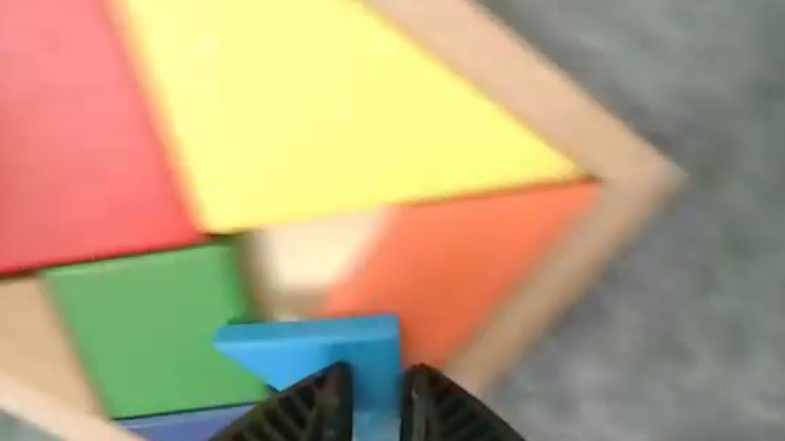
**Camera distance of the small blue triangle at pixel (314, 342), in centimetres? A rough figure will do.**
13 cm

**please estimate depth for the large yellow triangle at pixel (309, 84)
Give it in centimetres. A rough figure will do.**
11 cm

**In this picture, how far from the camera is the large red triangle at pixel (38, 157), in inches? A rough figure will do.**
4 in

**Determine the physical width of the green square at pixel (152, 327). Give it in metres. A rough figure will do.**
0.04 m

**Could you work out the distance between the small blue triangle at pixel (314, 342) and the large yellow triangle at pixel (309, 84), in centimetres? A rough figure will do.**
5 cm

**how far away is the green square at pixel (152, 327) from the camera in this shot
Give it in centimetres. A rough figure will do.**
13 cm

